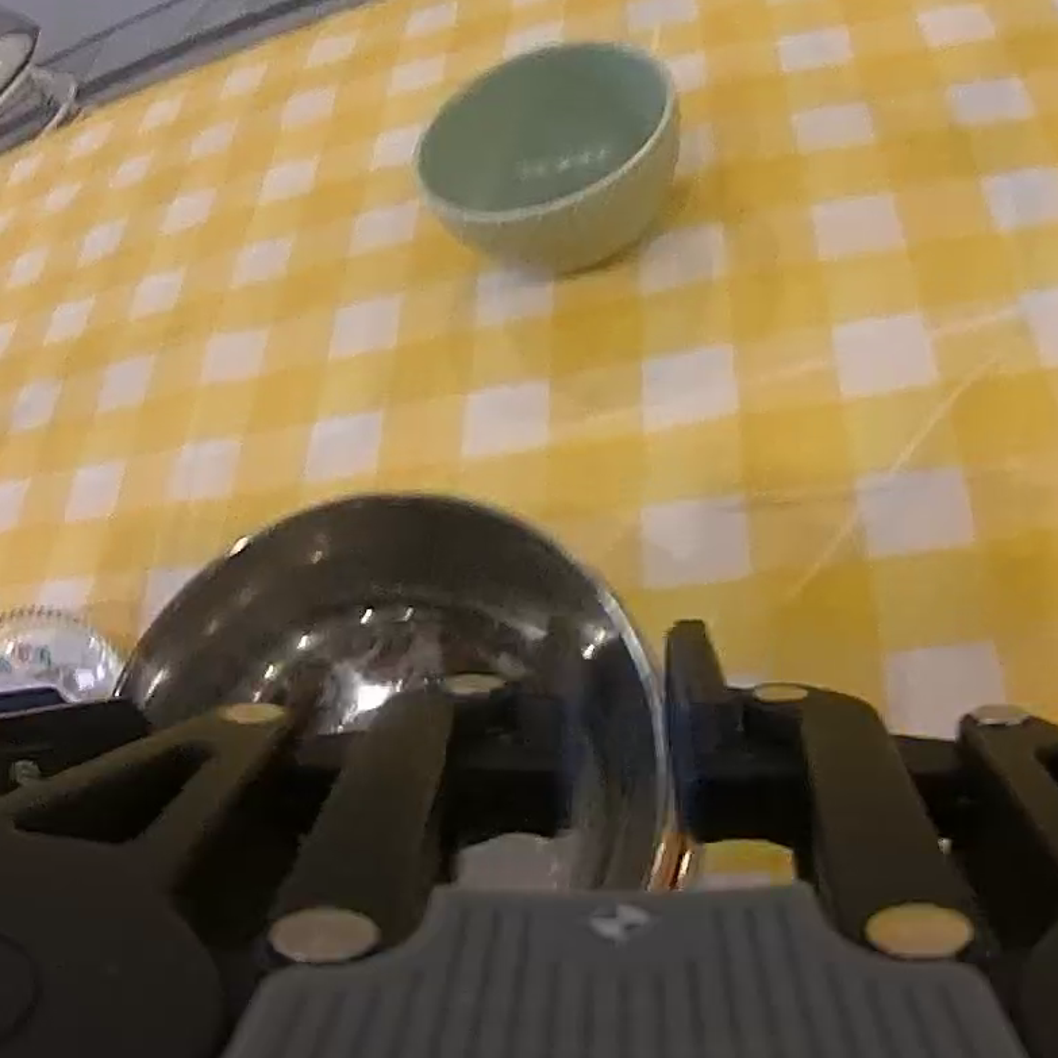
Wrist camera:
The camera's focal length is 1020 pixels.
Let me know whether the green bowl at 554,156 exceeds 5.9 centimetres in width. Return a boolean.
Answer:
True
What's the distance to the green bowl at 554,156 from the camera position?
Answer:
Around 399 millimetres.
